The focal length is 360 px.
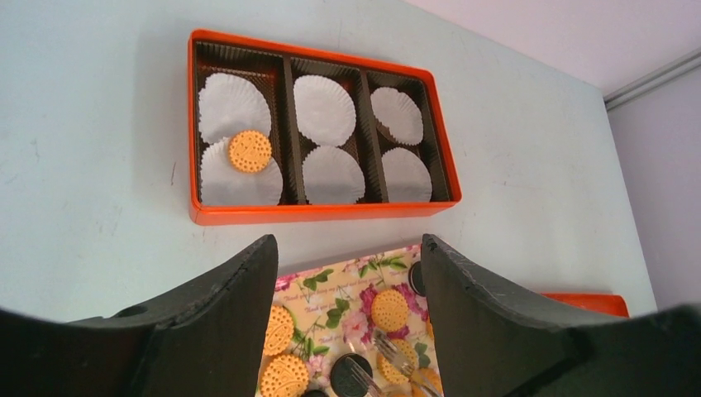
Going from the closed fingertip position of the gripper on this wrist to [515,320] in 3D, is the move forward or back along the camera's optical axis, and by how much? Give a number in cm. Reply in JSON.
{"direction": "back", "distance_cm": 8.6}

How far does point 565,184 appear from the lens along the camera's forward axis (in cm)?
66.0

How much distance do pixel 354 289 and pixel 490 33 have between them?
571 millimetres

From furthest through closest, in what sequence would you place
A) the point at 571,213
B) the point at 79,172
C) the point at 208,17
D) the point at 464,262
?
1. the point at 571,213
2. the point at 208,17
3. the point at 79,172
4. the point at 464,262

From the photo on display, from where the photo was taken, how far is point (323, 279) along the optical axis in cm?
40.3

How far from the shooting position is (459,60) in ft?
2.08

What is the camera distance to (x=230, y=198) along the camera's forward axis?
15.00 inches

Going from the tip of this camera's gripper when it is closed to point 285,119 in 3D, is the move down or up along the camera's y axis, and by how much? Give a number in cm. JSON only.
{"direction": "up", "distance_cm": 11.0}

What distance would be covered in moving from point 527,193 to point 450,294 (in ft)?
1.88

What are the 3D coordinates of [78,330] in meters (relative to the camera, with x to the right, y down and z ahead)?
(-0.033, 0.016, 0.042)

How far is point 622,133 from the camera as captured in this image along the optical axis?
0.83 m

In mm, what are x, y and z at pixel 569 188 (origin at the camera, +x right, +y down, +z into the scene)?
(407, -22, 663)

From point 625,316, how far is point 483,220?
328 mm

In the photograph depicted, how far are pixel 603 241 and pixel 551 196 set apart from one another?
0.477 feet

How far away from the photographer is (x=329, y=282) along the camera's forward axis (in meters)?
0.41

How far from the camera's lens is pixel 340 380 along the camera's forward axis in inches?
14.52

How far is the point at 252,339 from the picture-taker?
0.11 meters

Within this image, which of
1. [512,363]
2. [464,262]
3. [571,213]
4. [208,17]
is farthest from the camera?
[571,213]

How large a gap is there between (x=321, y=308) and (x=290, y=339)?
1.80 inches

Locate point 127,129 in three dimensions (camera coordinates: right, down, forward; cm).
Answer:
(-23.2, -7.3, 36.4)

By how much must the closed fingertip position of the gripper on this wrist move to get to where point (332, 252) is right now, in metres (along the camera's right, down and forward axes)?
(-0.022, 0.045, 0.272)

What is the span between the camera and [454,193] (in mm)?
467

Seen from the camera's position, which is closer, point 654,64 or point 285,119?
point 285,119

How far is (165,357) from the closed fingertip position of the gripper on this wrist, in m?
0.10

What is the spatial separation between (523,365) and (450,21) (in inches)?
28.17

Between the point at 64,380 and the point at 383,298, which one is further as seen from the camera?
the point at 383,298

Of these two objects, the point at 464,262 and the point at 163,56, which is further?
the point at 163,56
